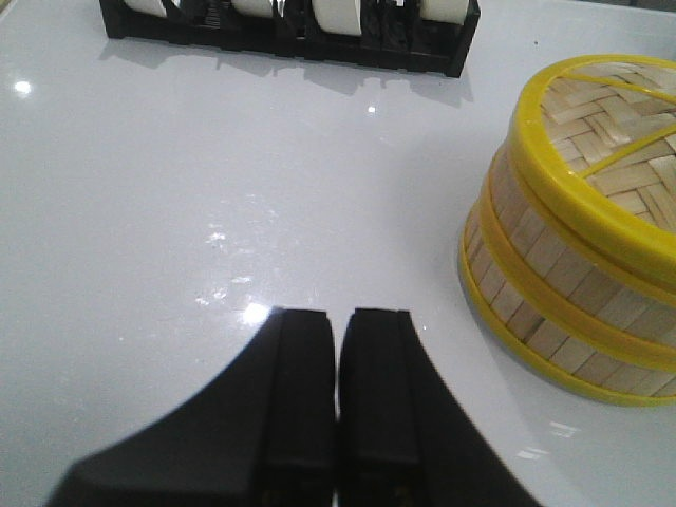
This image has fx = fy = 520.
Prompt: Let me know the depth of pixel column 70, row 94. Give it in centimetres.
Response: 51.4 centimetres

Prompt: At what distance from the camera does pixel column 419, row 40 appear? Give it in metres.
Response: 0.601 metres

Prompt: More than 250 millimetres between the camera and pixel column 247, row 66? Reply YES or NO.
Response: YES

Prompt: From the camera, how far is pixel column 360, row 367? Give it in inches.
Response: 3.6 inches

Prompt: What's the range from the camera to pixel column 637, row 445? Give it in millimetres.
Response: 350 millimetres

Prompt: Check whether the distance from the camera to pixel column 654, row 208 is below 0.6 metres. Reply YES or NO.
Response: YES

